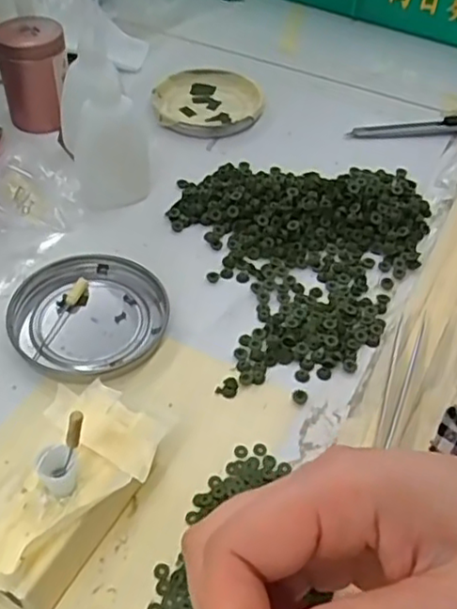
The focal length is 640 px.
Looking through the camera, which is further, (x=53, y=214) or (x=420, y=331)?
(x=53, y=214)

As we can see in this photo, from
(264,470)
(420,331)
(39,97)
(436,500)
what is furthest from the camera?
(39,97)

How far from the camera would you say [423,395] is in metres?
0.310

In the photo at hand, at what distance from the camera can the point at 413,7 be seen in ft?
1.798

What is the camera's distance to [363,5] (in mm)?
575

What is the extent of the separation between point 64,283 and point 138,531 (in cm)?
14.4

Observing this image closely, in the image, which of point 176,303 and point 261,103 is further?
point 261,103

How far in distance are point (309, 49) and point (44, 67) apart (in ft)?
0.789

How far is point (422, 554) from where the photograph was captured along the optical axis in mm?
178

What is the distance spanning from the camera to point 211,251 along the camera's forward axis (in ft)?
1.218

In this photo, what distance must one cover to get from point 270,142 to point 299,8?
0.217m

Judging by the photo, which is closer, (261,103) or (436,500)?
(436,500)

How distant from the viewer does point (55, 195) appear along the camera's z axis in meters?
0.387

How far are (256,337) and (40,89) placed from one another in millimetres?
237

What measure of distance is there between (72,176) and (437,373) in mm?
237

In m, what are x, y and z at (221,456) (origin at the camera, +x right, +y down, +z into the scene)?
(-0.003, 0.067, 0.286)

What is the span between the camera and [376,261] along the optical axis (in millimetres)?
370

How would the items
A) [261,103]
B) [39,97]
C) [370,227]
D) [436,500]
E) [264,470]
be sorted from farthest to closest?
[261,103] > [39,97] > [370,227] > [264,470] > [436,500]

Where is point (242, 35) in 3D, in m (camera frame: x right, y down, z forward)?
(0.012, -0.233, 0.552)

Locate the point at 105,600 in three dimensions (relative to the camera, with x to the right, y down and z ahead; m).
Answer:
(-0.046, 0.111, 0.244)

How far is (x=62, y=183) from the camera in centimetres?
39.0

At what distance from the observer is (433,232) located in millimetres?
389
